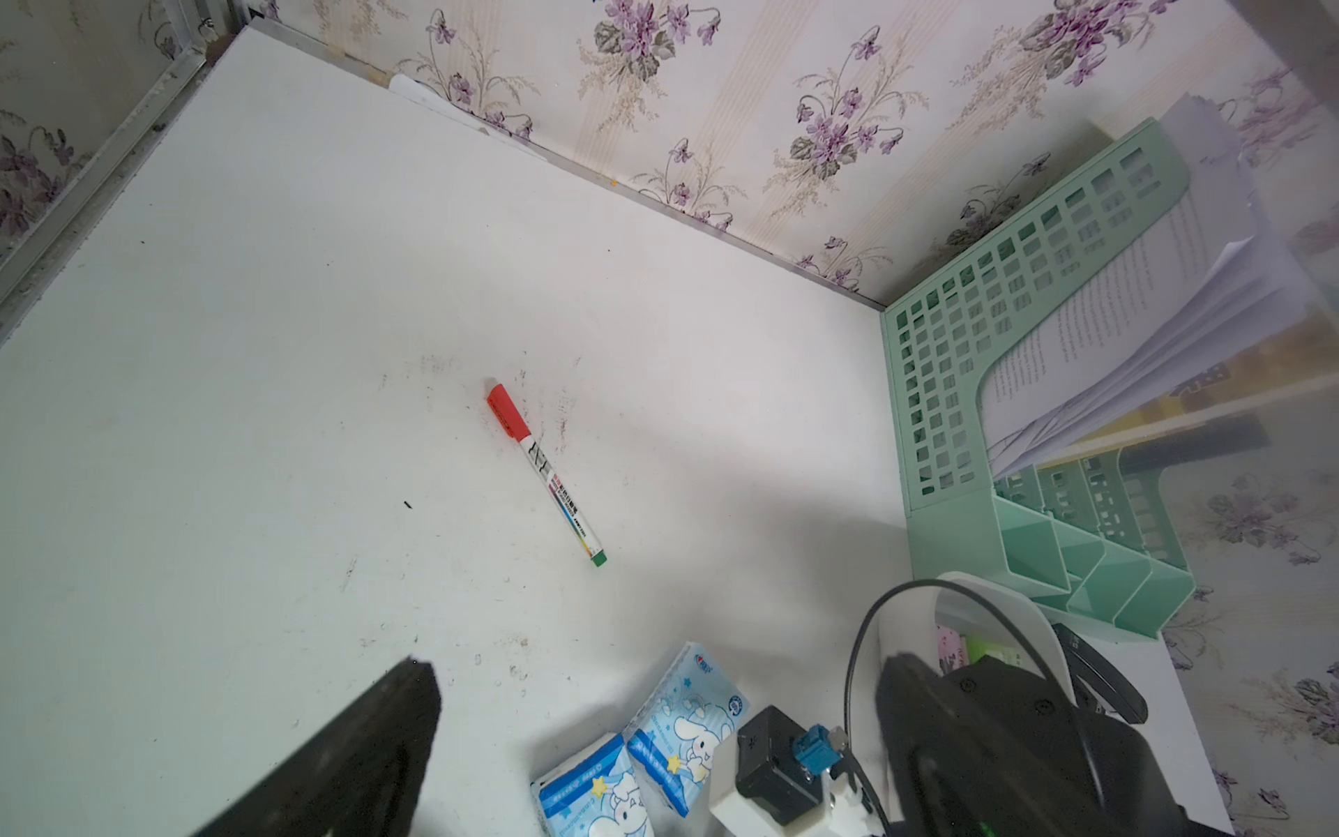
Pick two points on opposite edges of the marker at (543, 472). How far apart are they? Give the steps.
Real span: about 14.1 cm
Opposite edges: (492, 389), (600, 565)
Span in the image = sqrt((600 - 492)^2 + (565 - 389)^2) = 206 px
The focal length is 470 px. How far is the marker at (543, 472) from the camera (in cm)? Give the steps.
Distance = focal length * real span / span in the image = 470 * 14.1 / 206 = 32.2 cm
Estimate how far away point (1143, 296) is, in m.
0.34
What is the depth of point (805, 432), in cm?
47.1
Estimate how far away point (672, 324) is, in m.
0.45
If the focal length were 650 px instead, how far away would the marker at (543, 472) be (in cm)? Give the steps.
Distance = focal length * real span / span in the image = 650 * 14.1 / 206 = 44.5 cm
